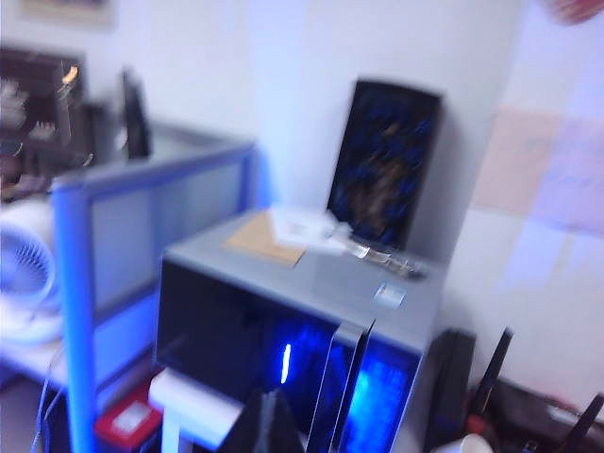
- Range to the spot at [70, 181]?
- 702 mm
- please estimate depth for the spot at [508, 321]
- 950 mm
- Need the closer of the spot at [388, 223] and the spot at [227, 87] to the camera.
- The spot at [388, 223]
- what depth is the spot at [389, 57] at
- 1051 mm
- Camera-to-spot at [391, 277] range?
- 773 mm
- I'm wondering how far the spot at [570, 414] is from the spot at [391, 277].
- 405 mm
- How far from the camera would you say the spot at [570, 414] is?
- 771 mm
